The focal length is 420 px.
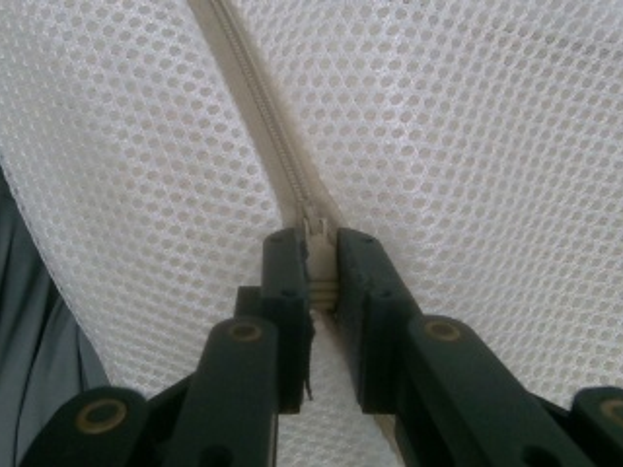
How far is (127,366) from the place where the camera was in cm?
12.7

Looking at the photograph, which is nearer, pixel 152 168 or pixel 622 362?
pixel 152 168

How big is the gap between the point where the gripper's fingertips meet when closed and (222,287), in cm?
2.6

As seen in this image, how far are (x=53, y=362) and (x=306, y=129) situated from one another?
6.82 inches

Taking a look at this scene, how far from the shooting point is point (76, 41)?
10.9 centimetres

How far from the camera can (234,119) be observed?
0.11m

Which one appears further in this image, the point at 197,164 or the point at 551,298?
the point at 551,298

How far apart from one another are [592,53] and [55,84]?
6.13 inches

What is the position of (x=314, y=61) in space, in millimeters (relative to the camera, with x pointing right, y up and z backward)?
(1, 48, -117)

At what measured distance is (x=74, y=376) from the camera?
0.629 ft

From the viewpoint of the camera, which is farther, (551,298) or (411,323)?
(551,298)

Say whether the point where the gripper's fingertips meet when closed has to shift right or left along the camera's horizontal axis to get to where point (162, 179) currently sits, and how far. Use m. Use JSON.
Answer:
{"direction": "left", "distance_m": 0.041}

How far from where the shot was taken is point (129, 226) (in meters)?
0.12

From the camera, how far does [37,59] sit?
0.364 feet

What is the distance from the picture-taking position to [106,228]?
0.386 ft

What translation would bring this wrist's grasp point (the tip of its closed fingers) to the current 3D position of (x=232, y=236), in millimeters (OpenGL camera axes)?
(-21, 6, -2)

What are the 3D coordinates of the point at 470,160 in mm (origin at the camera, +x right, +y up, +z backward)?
(45, 21, -126)

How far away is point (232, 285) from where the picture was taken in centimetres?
11.6

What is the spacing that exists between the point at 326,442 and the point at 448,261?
0.06m

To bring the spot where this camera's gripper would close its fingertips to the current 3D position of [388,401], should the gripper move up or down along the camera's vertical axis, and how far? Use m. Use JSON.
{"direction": "down", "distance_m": 0.023}

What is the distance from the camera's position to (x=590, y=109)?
13.3cm

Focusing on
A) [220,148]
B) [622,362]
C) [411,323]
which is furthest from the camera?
[622,362]

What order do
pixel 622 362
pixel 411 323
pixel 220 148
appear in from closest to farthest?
pixel 411 323 → pixel 220 148 → pixel 622 362

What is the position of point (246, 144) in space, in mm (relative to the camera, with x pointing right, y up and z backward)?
(-18, 24, -113)

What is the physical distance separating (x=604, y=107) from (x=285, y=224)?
106mm

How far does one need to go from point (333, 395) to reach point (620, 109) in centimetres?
12.0
